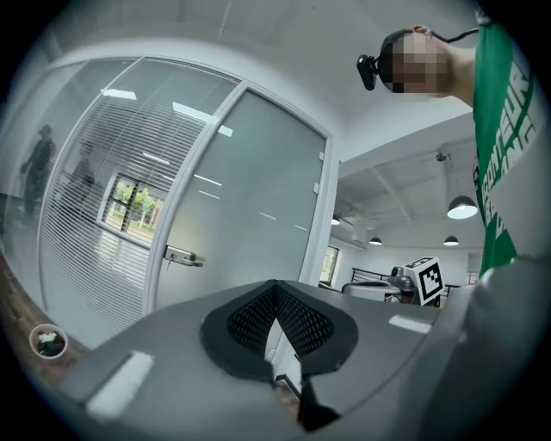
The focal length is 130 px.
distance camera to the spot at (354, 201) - 421 centimeters
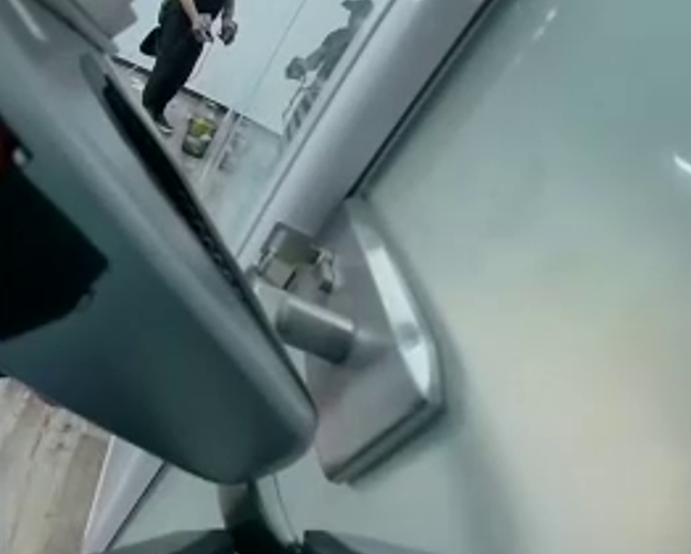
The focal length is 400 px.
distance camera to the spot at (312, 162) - 25 centimeters
